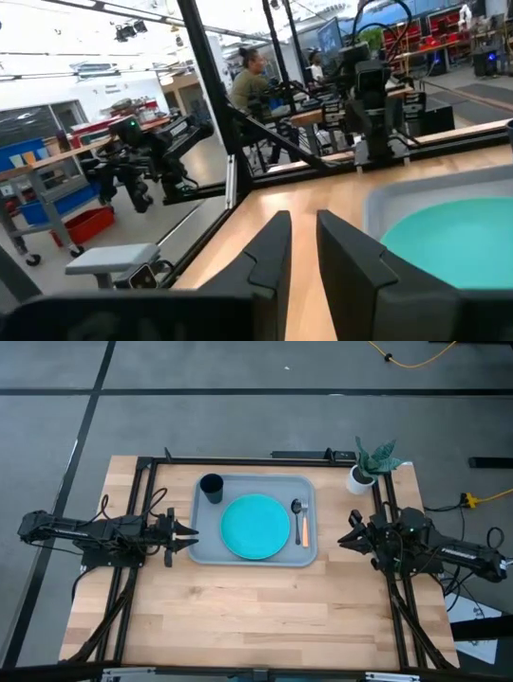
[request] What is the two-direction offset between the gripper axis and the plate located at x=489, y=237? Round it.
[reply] Right by 10 inches, then down by 6 inches
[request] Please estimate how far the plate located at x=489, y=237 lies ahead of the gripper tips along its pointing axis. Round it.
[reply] 9 inches
